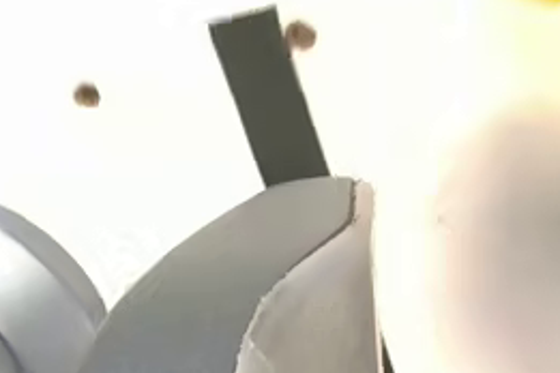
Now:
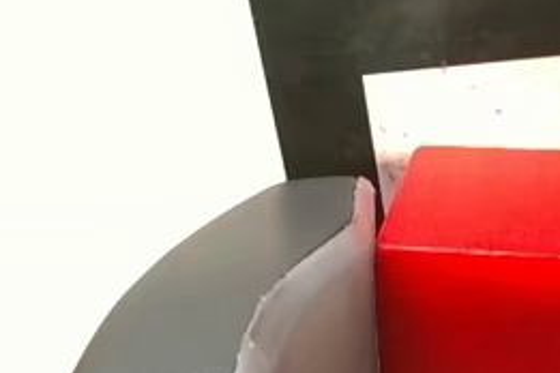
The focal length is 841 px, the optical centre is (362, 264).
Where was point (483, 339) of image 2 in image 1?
out of view
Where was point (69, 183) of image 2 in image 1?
out of view
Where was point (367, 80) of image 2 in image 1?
out of view
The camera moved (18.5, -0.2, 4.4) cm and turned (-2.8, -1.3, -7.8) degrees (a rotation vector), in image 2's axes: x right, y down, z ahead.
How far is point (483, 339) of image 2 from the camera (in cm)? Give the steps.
Match in image 1: out of view, so can't triangulate
Depth ≈ 11.8 cm
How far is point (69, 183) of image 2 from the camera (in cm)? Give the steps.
Match in image 1: out of view, so can't triangulate
Depth ≈ 17.4 cm
